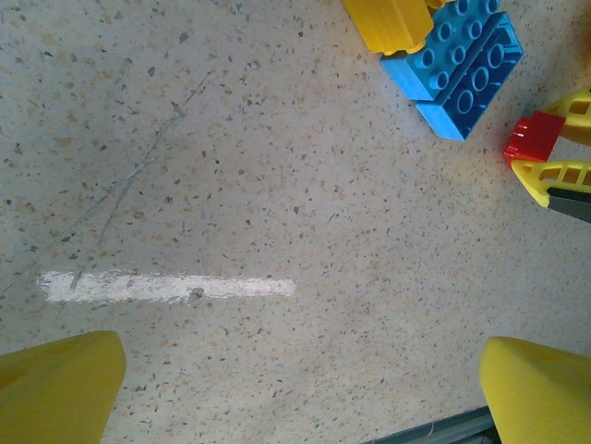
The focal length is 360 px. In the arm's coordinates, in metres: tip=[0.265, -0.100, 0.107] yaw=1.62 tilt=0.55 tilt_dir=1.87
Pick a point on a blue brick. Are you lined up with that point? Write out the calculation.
Blue brick: at (421, 73)
Going straight down, the gripper lands at: (197, 233)
Error right in the image ≈ 0.116 m
Error up in the image ≈ 0.073 m
Image right, in the arm's axes = (cos(yaw), sin(yaw)) = (cos(1.62), sin(1.62)) = (-0.049, 0.999)
Image up, in the arm's axes = (-sin(yaw), cos(yaw)) = (-0.999, -0.049)
Move = error right · image right + error up · image up = 0.116 · (-0.049, 0.999) + 0.073 · (-0.999, -0.049) = (-0.079, 0.112) m
Goal = tip + move = (0.265, -0.100) + (-0.079, 0.112) = (0.186, 0.012) m
Distance to move = √((-0.079)² + 0.112²) = 0.137 m
Lined up (within 0.02 m)? 0.137 ≥ 0.02, so no
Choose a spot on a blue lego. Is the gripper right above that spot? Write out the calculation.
Blue lego: at (452, 115)
Going straight down, the gripper lands at: (197, 233)
Error right in the image ≈ 0.145 m
Error up in the image ≈ 0.052 m
Image right, in the arm's axes = (cos(yaw), sin(yaw)) = (cos(1.62), sin(1.62)) = (-0.049, 0.999)
Image up, in the arm's axes = (-sin(yaw), cos(yaw)) = (-0.999, -0.049)
Move = error right · image right + error up · image up = 0.145 · (-0.049, 0.999) + 0.052 · (-0.999, -0.049) = (-0.059, 0.142) m
Goal = tip + move = (0.265, -0.100) + (-0.059, 0.142) = (0.206, 0.042) m
Distance to move = √((-0.059)² + 0.142²) = 0.154 m
Lined up (within 0.02 m)? 0.154 ≥ 0.02, so no
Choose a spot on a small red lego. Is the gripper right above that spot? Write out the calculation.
Small red lego: at (532, 142)
Going straight down, the gripper lands at: (197, 233)
Error right in the image ≈ 0.224 m
Error up in the image ≈ 0.032 m
Image right, in the arm's axes = (cos(yaw), sin(yaw)) = (cos(1.62), sin(1.62)) = (-0.049, 0.999)
Image up, in the arm's axes = (-sin(yaw), cos(yaw)) = (-0.999, -0.049)
Move = error right · image right + error up · image up = 0.224 · (-0.049, 0.999) + 0.032 · (-0.999, -0.049) = (-0.043, 0.222) m
Goal = tip + move = (0.265, -0.100) + (-0.043, 0.222) = (0.222, 0.122) m
Distance to move = √((-0.043)² + 0.222²) = 0.226 m
Lined up (within 0.02 m)? 0.226 ≥ 0.02, so no
